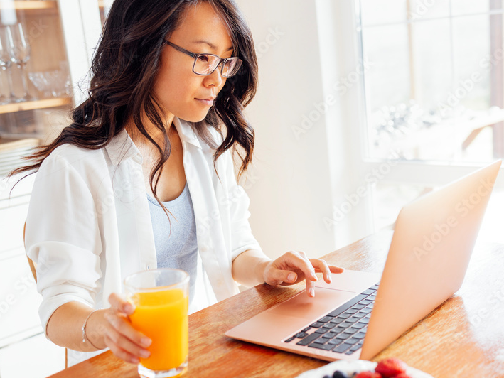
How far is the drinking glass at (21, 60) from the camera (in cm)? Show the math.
Edges: (15, 23), (25, 101)
True size ~ 28.0 cm
Apparent size = sqrt((25 - 15)**2 + (101 - 23)**2) = 79 px
Focal length ~ 590 px
Depth = focal length * true size / apparent size = 590 * 28.0 / 79 = 209.1 cm
